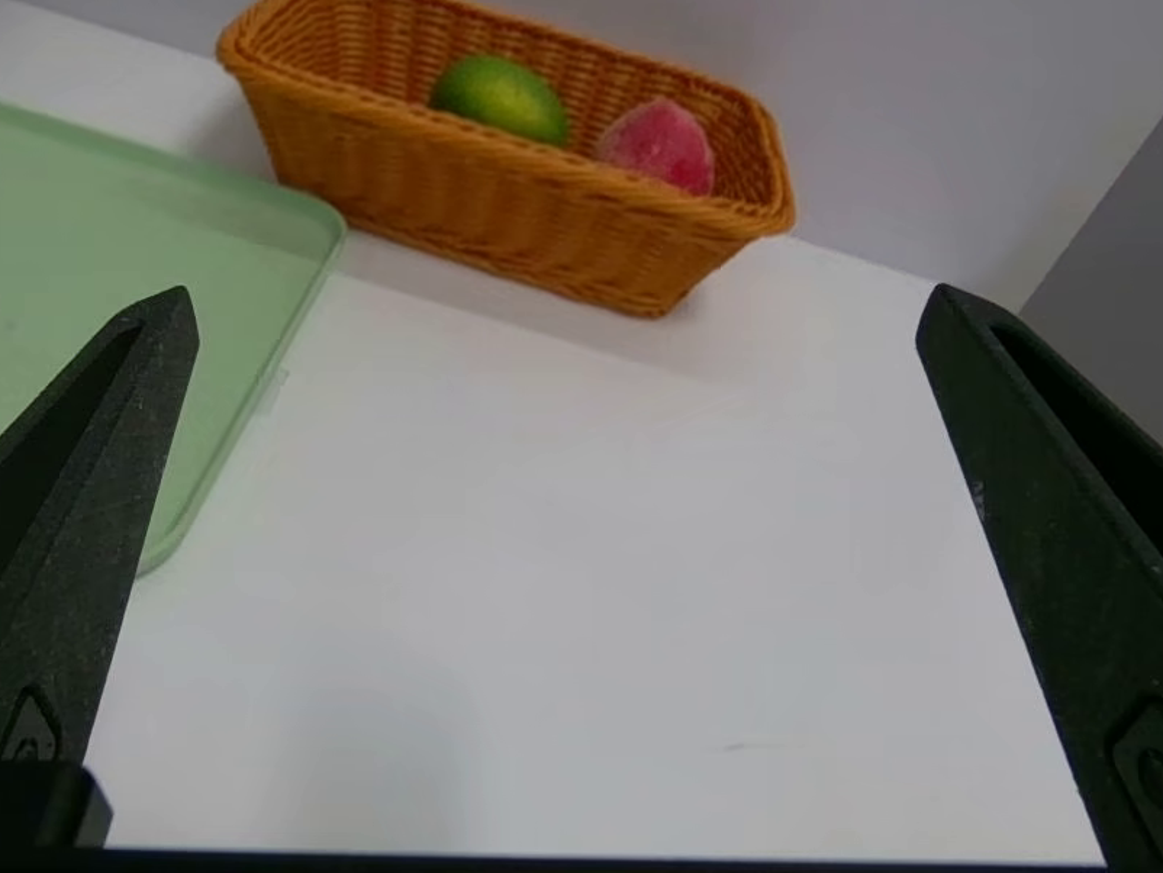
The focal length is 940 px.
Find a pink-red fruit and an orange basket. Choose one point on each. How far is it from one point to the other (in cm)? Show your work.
Pink-red fruit: pixel (654, 145), depth ≈ 50.5 cm
Orange basket: pixel (496, 206), depth ≈ 46.8 cm
Difference in the image plane ≈ 9.4 cm
Depth difference = 50.5 - 46.8 = 3.7 cm
Distance = √(difference in the image plane² + depth difference²) = √(9.4² + 3.7²) = 10.1 cm
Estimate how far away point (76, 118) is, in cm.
52.9
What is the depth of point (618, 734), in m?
0.304
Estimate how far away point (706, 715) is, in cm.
31.8
